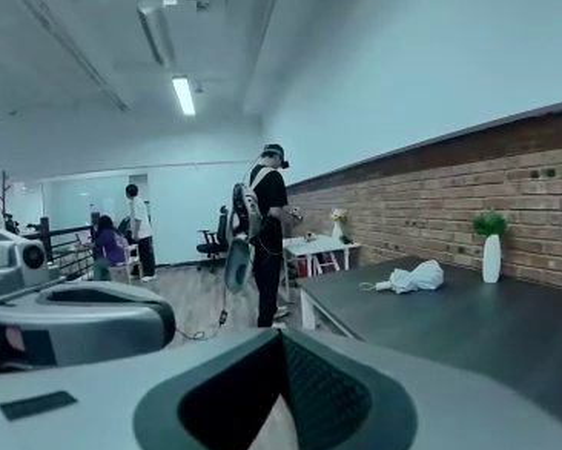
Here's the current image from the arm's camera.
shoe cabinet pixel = Shoe cabinet not found
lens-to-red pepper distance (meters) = No red pepper in this image
the surface at (x=100, y=264) range from camera (meters) = 3.0
farther from camera (the surface at (x=418, y=171) vs the surface at (x=188, y=335)) = surface at (x=188, y=335)
the umbrella depth estimate (meters) = 0.9
